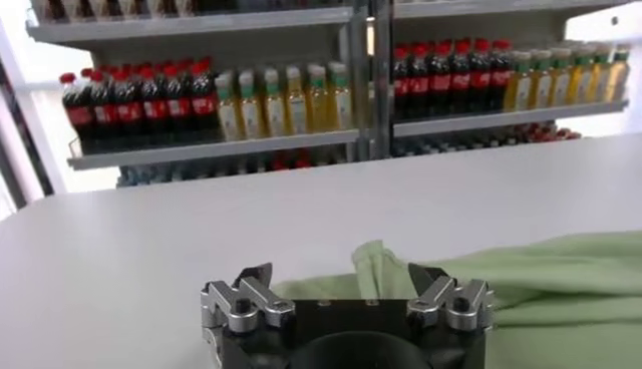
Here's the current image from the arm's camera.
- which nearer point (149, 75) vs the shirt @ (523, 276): shirt @ (523, 276)
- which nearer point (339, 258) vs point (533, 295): point (533, 295)
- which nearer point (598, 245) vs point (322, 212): point (598, 245)
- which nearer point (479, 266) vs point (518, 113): point (479, 266)
